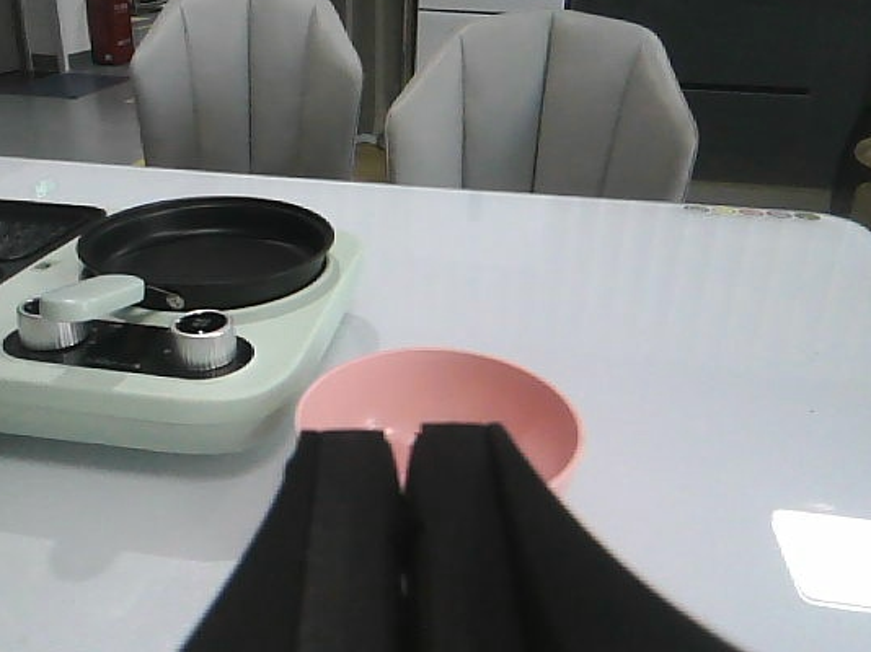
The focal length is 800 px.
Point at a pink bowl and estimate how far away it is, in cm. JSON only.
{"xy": [393, 392], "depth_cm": 42.4}
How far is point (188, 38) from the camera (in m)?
1.74
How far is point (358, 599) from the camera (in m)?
0.08
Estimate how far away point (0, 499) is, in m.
0.40
